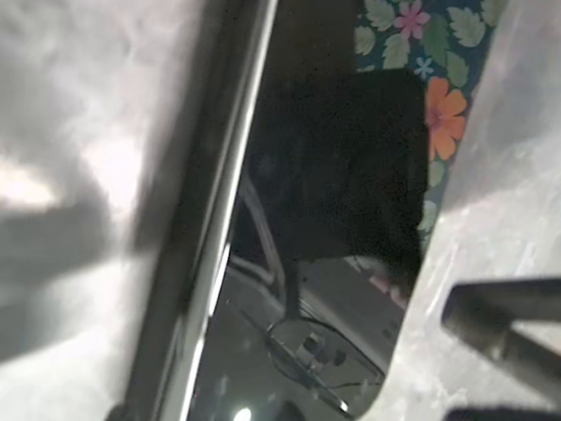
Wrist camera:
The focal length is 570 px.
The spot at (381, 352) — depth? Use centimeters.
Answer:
15.3 cm
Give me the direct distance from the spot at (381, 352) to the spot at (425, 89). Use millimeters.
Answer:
65 mm
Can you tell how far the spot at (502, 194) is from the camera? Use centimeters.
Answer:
21.5 cm
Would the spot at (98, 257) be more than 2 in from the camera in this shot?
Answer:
yes
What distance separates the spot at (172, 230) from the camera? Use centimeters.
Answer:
11.2 cm
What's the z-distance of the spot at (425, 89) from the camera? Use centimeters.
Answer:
12.3 cm
